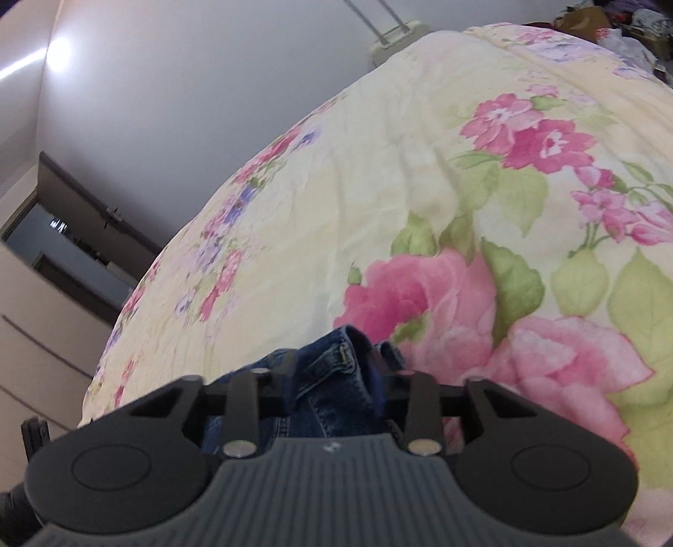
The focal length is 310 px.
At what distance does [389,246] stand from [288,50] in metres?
1.74

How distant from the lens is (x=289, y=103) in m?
1.64

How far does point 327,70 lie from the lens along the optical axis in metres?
1.47

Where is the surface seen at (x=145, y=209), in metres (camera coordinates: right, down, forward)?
(-1.618, -0.638, 2.318)

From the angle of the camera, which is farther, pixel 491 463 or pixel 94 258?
pixel 94 258

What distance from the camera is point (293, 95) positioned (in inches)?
63.20

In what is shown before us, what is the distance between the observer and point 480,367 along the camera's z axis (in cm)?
13.8

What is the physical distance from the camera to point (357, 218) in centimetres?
27.5

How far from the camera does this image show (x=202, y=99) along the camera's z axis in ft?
5.33

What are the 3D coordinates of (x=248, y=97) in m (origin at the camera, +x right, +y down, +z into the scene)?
(-0.513, -1.122, 1.622)

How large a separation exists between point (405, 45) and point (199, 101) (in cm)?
128.6

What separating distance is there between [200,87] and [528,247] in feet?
6.83

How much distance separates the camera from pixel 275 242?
37.0 cm

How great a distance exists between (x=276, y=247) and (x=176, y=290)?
392mm

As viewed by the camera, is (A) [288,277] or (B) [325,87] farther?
(B) [325,87]

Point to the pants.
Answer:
(332,366)

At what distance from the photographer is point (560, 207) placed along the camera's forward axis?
0.12m

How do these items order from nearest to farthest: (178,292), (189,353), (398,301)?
(398,301) → (189,353) → (178,292)
